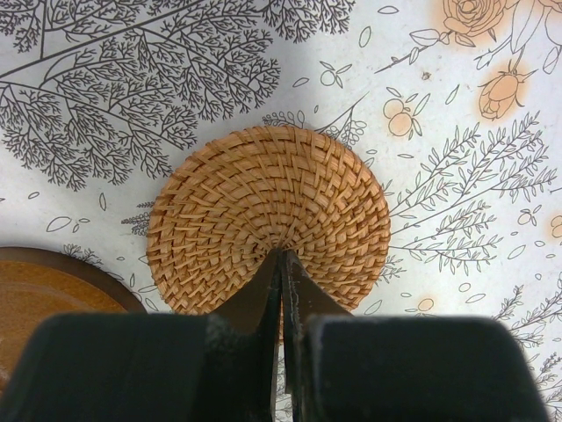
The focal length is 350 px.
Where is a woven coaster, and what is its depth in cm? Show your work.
Pixel: (262, 189)
Edge pixels: (149, 222), (388, 216)
Apparent size = sqrt((388 - 149)^2 + (222 - 216)^2) = 239 px
Real size: about 10.2 cm
Depth = focal length * real size / apparent size = 350 * 10.2 / 239 = 14.9 cm
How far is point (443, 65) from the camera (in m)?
0.14
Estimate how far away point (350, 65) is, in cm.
13.2
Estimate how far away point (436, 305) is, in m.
0.18
